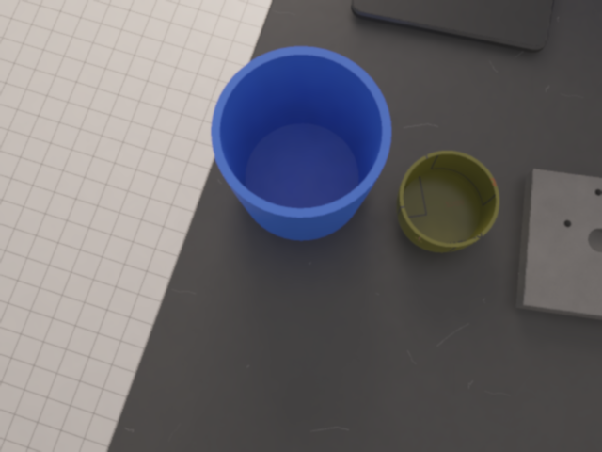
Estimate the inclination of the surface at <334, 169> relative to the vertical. Approximately 90°
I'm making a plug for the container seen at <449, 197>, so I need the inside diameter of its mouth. Approximately 58mm
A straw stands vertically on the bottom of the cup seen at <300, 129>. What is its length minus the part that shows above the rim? Approximately 90mm
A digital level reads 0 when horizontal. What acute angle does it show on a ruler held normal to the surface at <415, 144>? Approximately 90°
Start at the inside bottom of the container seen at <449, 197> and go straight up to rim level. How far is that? Approximately 32mm
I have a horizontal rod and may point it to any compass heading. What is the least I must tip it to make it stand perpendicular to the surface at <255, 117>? Approximately 4°
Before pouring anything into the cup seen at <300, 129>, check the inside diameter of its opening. Approximately 89mm
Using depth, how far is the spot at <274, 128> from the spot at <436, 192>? Approximately 119mm
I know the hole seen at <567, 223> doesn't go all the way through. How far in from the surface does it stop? Approximately 9mm
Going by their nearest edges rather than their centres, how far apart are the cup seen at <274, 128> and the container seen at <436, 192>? Approximately 18mm
